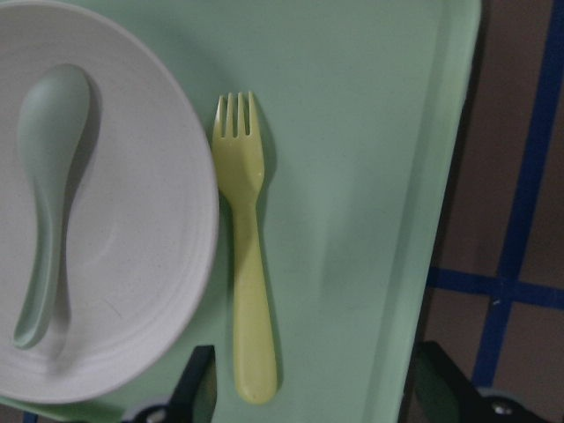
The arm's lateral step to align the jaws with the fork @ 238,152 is 1.4 inches to the left.
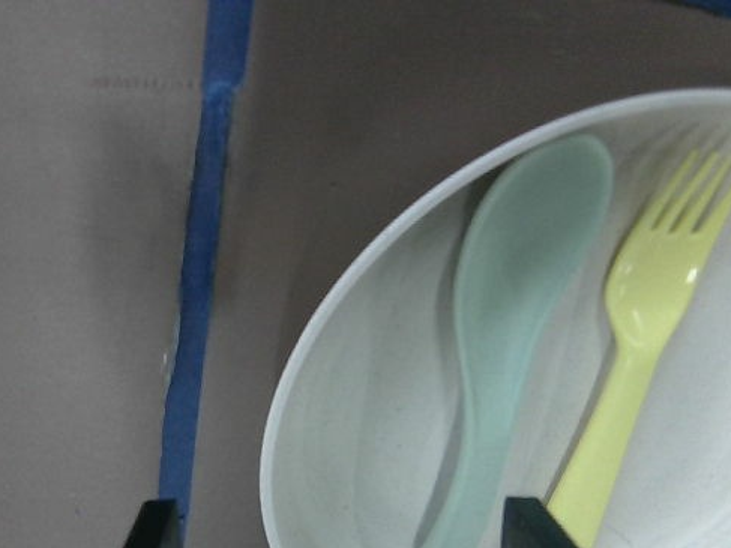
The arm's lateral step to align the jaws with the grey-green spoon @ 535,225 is 2.1 inches to the right.
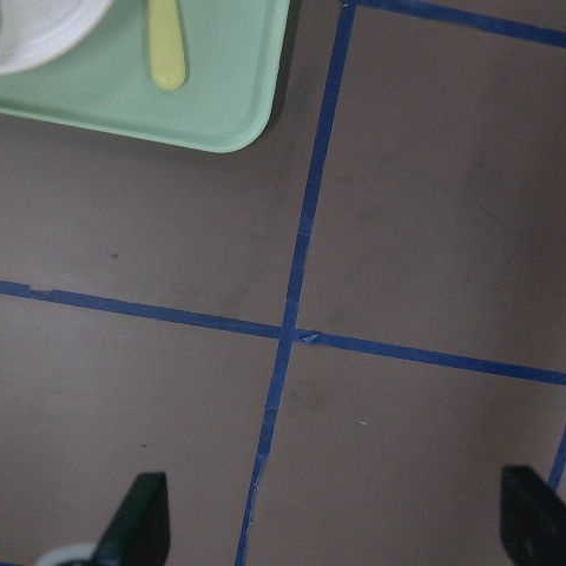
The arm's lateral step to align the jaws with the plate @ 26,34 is 7.2 inches to the left.
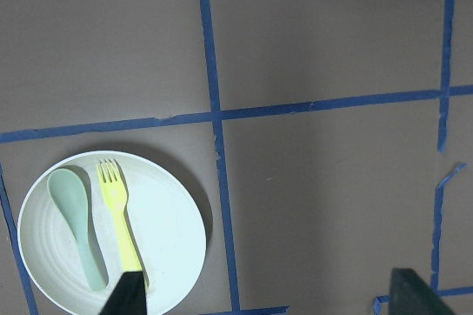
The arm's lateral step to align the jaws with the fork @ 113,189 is 5.9 inches to the left.
